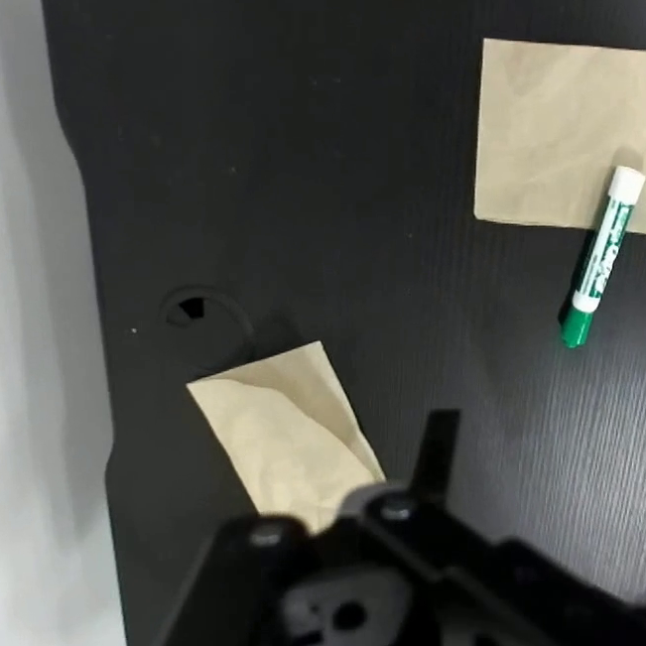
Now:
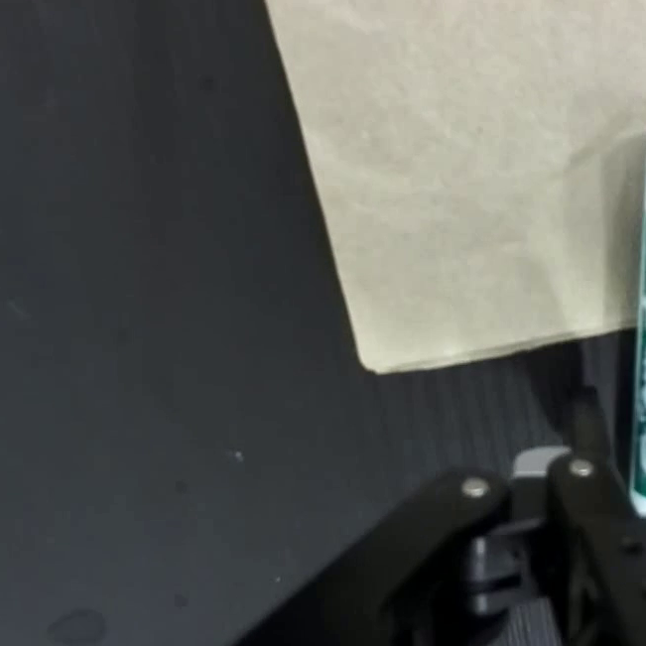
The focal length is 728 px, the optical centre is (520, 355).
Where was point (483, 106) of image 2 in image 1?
[548, 136]
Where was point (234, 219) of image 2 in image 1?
[444, 147]
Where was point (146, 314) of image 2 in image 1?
[397, 171]
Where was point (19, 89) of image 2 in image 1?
[377, 75]
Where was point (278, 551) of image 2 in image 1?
[417, 277]
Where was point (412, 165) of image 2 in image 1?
[517, 148]
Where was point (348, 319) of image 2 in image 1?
[475, 195]
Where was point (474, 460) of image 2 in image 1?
[505, 261]
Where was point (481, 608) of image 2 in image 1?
on the gripper
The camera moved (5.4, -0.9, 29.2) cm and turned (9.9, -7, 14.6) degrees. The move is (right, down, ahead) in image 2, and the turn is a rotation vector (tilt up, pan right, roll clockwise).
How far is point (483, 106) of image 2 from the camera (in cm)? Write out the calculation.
In image 1: (548, 136)
Lens distortion: small
With the camera's turn undone = (548, 136) rotated by (-9.9, 7, -14.6) degrees = (595, 254)
Parallax in y = 254 - 106 = 148 px
Pixels from centre = 254 - 355 = -101 px
Depth = (focal length * move down - pixels from centre * move ahead) / parallax = (728 * (-0.9) - (-101) * 29.2) / 148 = (-655.2 - (-2949.2)) / 148 = 2294 / 148 = 15.5 cm
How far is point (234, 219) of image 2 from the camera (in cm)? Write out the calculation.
In image 1: (444, 147)
Lens distortion: small
With the camera's turn undone = (444, 147) rotated by (-9.9, 7, -14.6) degrees = (501, 291)
Parallax in x = 501 - 234 = 267 px
Pixels from centre = 501 - 520 = -19 px
Depth = (focal length * move right - pixels from centre * move ahead) / parallax = (728 * 5.4 - (-19) * 29.2) / 267 = (3931.2 - (-554.8)) / 267 = 4486 / 267 = 16.8 cm
